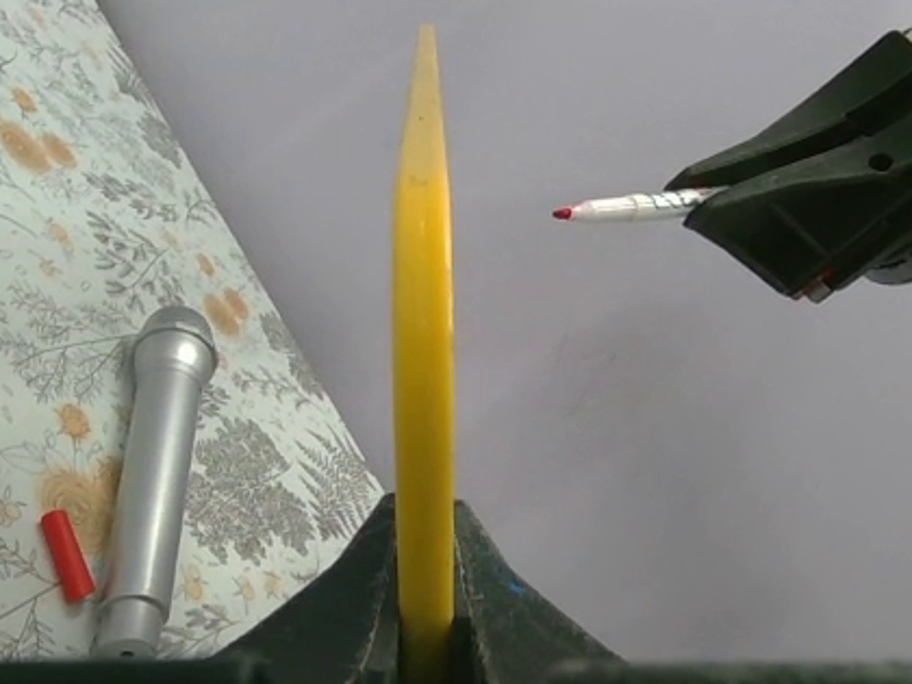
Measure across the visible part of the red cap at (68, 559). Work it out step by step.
True size ≈ 4.3 cm
Edges: (52, 510), (82, 599)
Size in the image = √((82 - 52)² + (599 - 510)²) = 94 px
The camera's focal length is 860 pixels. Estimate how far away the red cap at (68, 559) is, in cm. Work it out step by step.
Distance from the camera = focal length · true size / size in the image = 860 · 4.3 / 94 = 39.3 cm
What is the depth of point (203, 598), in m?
0.45
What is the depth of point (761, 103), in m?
0.69
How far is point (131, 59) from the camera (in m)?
0.81
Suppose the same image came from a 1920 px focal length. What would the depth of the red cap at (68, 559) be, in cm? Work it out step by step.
Distance from the camera = focal length · true size / size in the image = 1920 · 4.3 / 94 = 87.8 cm
